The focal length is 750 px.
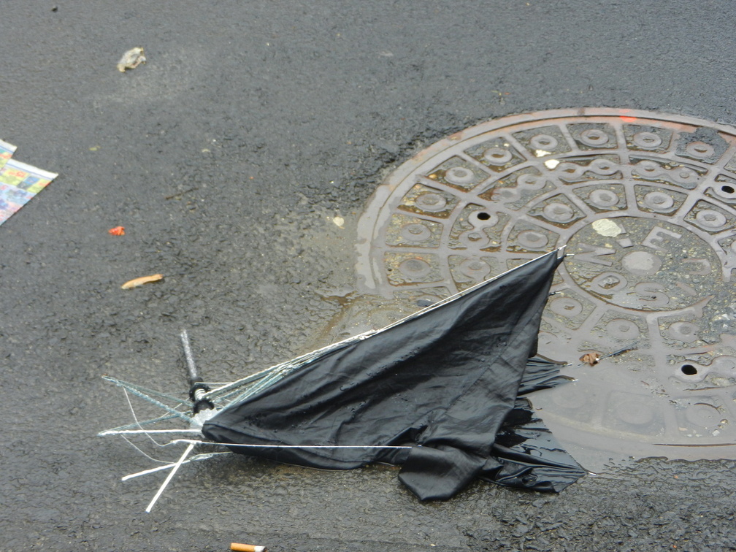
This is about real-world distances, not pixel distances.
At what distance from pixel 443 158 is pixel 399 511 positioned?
8.25 feet

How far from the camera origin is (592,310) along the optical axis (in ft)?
12.5

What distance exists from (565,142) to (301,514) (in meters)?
3.07

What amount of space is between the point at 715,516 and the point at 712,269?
1537mm

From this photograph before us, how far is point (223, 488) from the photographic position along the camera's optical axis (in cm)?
302

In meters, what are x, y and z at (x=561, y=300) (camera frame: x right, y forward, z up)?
(1.00, 3.87, -0.13)

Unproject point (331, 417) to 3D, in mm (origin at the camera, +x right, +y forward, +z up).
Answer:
(-155, 3150, -595)

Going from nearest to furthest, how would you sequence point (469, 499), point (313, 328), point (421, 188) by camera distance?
point (469, 499) < point (313, 328) < point (421, 188)

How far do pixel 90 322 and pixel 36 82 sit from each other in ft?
8.17

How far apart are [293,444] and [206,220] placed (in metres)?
1.74

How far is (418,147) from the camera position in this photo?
4.85 metres

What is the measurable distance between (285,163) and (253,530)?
2490 millimetres

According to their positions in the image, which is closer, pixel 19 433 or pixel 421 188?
pixel 19 433

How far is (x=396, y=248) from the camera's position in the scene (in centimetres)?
421

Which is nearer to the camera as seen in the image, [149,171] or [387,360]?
[387,360]

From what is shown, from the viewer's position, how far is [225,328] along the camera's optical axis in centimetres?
375

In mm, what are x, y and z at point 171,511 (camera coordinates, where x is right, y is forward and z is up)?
(-767, 2928, -921)

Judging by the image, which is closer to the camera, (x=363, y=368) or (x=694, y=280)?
(x=363, y=368)

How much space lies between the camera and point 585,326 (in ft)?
12.3

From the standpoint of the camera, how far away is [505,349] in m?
3.24

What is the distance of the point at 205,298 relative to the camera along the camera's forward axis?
3904mm

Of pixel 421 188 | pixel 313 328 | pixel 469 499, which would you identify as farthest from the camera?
pixel 421 188

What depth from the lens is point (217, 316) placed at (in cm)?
381
